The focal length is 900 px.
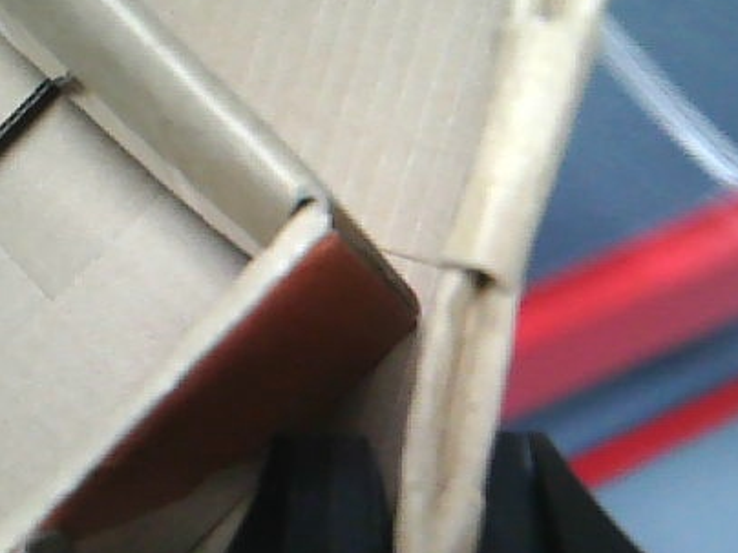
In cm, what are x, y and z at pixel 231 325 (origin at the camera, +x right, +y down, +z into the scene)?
(-1.5, 0.5, 10.1)

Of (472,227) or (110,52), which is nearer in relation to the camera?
(472,227)

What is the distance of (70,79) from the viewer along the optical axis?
277 millimetres

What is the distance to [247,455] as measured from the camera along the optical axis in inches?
5.40

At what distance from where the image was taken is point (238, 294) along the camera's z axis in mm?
102

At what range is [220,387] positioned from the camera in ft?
0.36

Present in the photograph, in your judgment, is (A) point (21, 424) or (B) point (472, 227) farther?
(A) point (21, 424)

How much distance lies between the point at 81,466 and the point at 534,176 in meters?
0.06

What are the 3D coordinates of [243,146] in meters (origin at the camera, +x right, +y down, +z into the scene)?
(-0.016, -0.017, 0.117)

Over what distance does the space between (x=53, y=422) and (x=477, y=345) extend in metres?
0.20

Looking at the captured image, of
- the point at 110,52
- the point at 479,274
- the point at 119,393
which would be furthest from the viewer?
the point at 119,393

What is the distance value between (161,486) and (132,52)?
59 millimetres

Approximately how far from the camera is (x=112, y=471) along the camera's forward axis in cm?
10.7

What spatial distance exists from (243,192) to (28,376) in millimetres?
166

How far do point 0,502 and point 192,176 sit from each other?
0.492ft

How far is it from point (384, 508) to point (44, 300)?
199 millimetres

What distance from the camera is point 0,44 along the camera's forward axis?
0.989 ft

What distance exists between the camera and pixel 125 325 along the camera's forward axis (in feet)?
0.85

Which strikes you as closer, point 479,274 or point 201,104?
point 479,274

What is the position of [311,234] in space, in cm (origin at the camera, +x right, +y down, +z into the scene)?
(-0.7, -0.5, 10.4)

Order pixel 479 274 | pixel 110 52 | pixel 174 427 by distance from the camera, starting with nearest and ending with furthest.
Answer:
pixel 479 274, pixel 174 427, pixel 110 52

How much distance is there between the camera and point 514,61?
92mm

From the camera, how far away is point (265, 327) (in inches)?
4.16
